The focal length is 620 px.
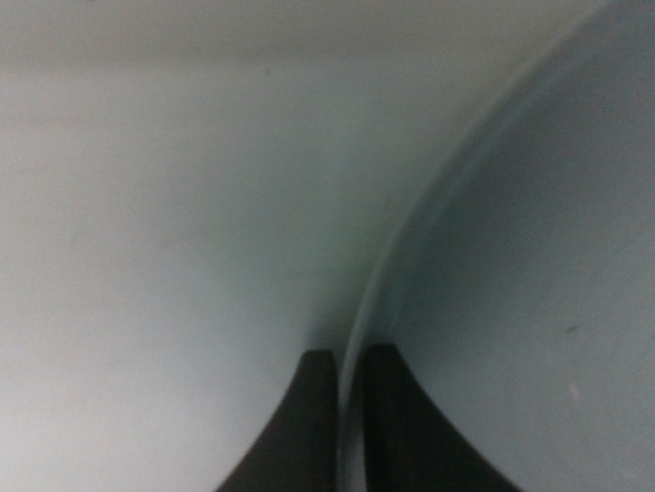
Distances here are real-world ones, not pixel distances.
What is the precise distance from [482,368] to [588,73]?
5.9 centimetres

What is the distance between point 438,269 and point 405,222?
12mm

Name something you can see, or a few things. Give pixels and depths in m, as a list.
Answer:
- grey bowl (596, 274): 0.121 m

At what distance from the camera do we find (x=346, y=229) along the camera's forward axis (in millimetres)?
113

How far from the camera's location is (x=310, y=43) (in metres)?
0.100

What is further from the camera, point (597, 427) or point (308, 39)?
point (597, 427)

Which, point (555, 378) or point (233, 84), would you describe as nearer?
point (233, 84)

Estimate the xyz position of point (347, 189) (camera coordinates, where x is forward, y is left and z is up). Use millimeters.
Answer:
(111, -4, 10)

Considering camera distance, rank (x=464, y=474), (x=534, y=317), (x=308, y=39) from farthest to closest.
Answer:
1. (x=534, y=317)
2. (x=308, y=39)
3. (x=464, y=474)

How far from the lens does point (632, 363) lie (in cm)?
12.9

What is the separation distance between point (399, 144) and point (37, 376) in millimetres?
78

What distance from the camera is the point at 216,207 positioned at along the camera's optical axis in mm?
107

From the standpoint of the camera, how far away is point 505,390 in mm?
129

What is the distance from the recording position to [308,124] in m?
0.105

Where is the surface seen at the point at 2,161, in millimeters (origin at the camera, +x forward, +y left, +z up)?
(100, 51, 13)

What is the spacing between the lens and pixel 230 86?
10.0 cm

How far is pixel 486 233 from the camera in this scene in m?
0.116

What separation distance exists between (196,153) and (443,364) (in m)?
0.064
